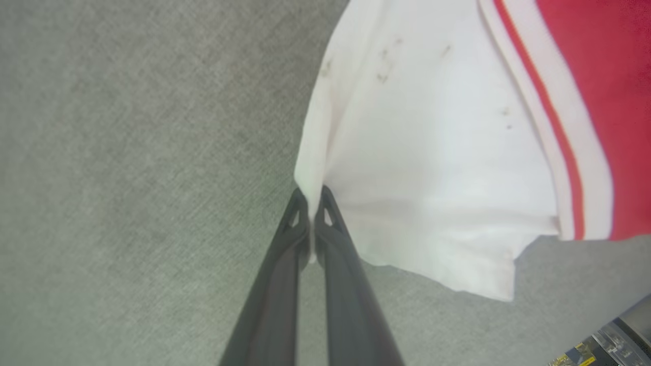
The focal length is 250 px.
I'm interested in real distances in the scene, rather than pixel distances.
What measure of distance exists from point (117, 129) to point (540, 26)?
173mm

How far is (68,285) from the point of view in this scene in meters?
0.128

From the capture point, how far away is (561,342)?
147 millimetres

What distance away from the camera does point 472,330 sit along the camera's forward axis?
5.31 inches

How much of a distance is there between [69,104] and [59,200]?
0.048m

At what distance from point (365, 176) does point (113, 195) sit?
0.380 ft

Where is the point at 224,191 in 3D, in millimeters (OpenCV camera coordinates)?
(-44, 7, 109)

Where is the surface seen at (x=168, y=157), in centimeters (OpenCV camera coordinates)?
(-6.8, -0.8, 10.6)

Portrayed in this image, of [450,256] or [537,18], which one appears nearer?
[537,18]

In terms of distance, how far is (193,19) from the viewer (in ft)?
0.298

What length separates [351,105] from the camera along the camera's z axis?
0.097m

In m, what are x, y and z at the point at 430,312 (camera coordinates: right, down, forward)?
(0.055, 0.072, 0.128)

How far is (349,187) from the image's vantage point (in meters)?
0.106

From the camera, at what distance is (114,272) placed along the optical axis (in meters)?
0.123

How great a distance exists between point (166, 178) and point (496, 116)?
5.57 inches

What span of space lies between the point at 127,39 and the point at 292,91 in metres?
0.069

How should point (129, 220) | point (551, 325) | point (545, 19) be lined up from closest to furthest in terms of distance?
1. point (545, 19)
2. point (129, 220)
3. point (551, 325)

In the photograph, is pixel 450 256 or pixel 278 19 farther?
pixel 450 256

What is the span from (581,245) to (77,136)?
24.4 cm

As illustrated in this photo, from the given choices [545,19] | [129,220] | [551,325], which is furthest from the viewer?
[551,325]

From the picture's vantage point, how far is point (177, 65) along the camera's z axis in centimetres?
9.5

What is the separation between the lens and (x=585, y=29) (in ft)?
0.285

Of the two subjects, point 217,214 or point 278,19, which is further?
point 217,214
